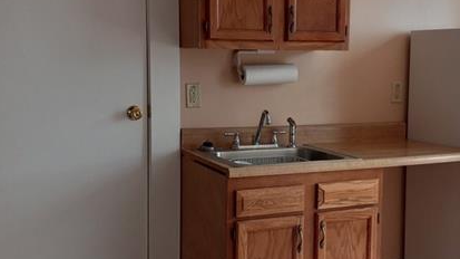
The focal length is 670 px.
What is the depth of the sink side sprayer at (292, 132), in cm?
335.5
